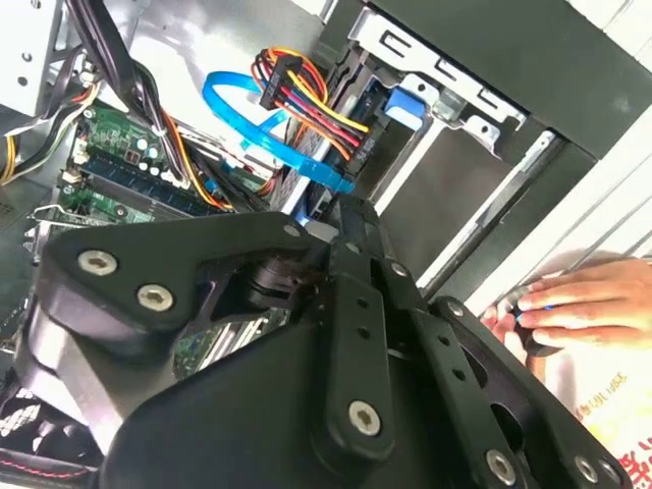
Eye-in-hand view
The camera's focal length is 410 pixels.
Looking through the camera, the spot at (297, 34) is about 29.7 centimeters away.
The spot at (400, 390) sits 8.2 centimeters from the camera.
In this image, the depth of the spot at (234, 33) is roughly 29.4 centimeters.
